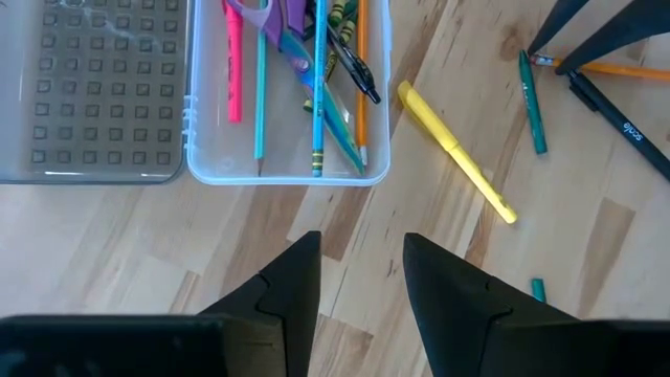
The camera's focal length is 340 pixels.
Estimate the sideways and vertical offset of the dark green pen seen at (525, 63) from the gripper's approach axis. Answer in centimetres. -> Shift 14.5 centimetres right and 6.0 centimetres up.
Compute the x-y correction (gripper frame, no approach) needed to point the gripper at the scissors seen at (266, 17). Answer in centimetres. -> Go 6.1 centimetres left and 9.0 centimetres up.
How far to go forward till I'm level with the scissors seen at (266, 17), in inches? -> It's 6.8 inches.
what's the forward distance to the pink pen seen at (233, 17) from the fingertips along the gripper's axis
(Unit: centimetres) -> Around 18.6 centimetres forward.
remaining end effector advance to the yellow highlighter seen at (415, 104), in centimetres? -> Approx. 16.9 centimetres.
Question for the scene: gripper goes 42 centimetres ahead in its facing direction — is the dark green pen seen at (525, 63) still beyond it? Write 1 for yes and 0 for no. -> 0
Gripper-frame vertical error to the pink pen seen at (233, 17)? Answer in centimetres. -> Go 9.2 centimetres up.
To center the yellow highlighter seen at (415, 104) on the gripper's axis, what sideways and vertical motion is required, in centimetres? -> You'd move 4.8 centimetres right and 3.0 centimetres up.
